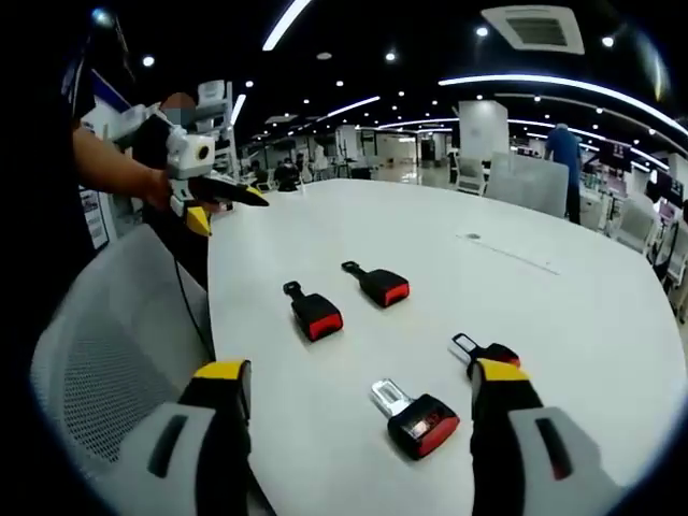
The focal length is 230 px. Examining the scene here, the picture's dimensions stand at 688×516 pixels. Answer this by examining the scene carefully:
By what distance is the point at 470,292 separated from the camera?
33.1 centimetres

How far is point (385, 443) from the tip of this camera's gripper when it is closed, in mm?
100

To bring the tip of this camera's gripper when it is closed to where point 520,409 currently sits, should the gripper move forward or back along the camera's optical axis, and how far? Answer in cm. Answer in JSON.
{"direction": "back", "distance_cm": 5.3}

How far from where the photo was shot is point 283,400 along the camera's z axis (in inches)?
7.65

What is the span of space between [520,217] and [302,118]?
630.6 cm

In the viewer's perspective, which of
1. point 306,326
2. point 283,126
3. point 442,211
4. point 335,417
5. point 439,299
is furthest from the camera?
point 283,126

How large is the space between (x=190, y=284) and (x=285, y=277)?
19.6cm

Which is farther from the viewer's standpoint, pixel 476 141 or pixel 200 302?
pixel 476 141

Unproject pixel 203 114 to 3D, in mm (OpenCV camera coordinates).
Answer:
(-1710, -1725, 1777)

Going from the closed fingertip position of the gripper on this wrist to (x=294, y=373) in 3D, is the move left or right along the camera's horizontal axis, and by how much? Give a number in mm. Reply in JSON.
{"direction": "left", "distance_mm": 68}

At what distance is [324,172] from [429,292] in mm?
5596

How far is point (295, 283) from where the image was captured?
0.396 metres

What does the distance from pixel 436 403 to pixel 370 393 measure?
0.071m

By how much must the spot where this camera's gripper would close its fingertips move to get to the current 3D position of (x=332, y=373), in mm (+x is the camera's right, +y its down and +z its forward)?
(-25, 58, 100)

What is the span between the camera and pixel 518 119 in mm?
3782

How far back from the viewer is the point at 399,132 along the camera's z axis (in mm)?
5433

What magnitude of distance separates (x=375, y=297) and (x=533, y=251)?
45.1 cm

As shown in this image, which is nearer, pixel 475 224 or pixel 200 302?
pixel 200 302

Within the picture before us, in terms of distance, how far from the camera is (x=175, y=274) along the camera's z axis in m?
0.325

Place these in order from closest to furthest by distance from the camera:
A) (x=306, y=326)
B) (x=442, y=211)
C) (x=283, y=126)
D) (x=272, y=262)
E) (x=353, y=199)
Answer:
(x=306, y=326), (x=272, y=262), (x=442, y=211), (x=353, y=199), (x=283, y=126)

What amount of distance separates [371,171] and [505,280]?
559.8cm

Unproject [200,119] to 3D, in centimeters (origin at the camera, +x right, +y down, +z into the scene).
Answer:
(-185.2, -176.2, 189.8)

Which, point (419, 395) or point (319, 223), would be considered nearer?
point (419, 395)

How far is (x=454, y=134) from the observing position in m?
4.639

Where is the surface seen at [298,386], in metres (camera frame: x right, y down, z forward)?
(-0.056, 0.130, 0.211)

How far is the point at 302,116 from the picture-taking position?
17.113 ft

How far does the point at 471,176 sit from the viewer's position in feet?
8.090
